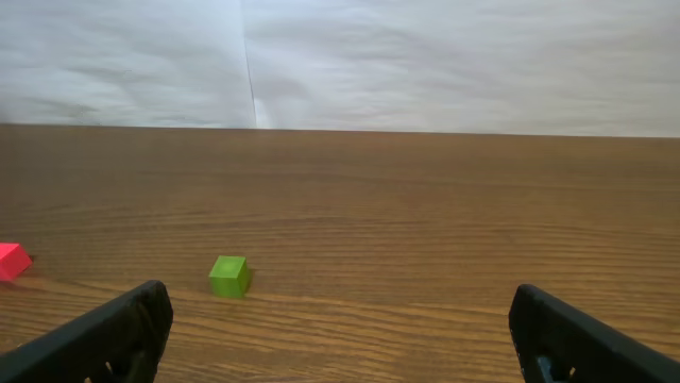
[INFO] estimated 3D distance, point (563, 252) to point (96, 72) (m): 0.778
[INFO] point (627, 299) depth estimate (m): 0.306
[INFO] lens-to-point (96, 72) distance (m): 0.627
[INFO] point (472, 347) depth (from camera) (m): 0.271
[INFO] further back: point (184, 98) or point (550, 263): point (184, 98)
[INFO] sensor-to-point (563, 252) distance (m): 0.356
